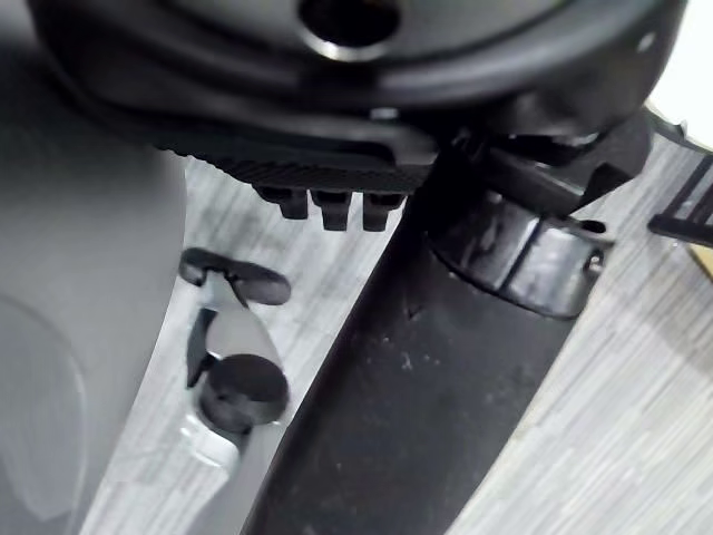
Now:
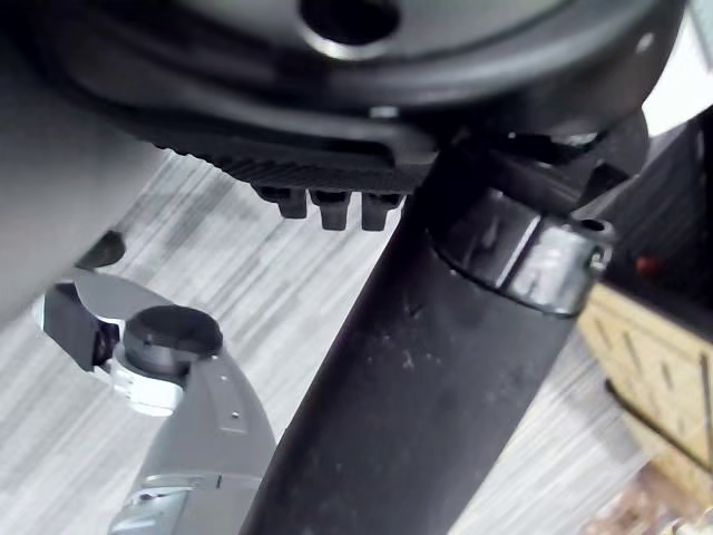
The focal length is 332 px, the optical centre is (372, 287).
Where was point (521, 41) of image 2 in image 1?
on the gripper
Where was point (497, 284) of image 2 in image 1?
moved
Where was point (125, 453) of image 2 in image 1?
hidden
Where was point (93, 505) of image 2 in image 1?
hidden
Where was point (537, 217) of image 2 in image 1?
moved
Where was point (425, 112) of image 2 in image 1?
on the gripper
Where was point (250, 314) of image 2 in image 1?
hidden
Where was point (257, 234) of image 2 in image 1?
hidden
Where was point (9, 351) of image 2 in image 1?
hidden
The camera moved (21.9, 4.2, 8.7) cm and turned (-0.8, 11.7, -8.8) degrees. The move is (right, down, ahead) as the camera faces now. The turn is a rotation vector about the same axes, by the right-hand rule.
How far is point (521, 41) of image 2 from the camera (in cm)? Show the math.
Match in image 1: it moves with the camera, so can't triangulate
Estimated depth ~ 3.7 cm
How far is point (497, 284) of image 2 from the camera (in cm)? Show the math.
Match in image 1: it moved, so can't triangulate
Estimated depth ~ 5.1 cm
